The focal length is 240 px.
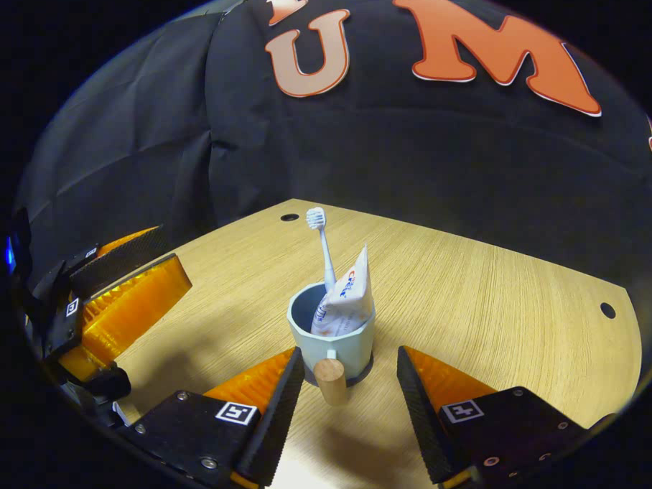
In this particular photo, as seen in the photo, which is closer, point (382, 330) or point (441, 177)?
point (382, 330)

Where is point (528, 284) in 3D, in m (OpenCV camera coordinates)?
(0.401, 0.086, 0.316)

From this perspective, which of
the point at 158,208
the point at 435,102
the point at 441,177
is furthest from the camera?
the point at 158,208

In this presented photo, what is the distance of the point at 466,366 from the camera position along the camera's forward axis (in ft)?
0.689

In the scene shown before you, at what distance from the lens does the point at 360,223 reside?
1.978ft

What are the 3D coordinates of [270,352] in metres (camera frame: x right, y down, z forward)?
(-0.079, 0.164, 0.275)

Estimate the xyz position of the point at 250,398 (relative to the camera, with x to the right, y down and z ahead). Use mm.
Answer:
(-37, 79, 79)

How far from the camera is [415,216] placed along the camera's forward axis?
535mm

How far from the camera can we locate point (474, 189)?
38.3cm

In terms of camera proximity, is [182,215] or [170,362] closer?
[170,362]

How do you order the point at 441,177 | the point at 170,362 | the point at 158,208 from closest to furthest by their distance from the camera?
the point at 170,362, the point at 441,177, the point at 158,208

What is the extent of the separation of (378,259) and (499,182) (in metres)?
0.311

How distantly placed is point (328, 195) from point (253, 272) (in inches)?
14.11

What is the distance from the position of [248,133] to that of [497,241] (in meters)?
0.844

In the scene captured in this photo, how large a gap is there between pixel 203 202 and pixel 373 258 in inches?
28.19

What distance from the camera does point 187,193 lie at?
773 mm

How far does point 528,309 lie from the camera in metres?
0.263

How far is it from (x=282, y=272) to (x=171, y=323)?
254mm

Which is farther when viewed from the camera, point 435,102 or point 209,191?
point 209,191

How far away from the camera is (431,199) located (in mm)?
469

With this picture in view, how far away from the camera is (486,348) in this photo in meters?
0.227

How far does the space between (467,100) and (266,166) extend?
653 mm

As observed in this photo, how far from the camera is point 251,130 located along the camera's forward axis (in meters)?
0.689
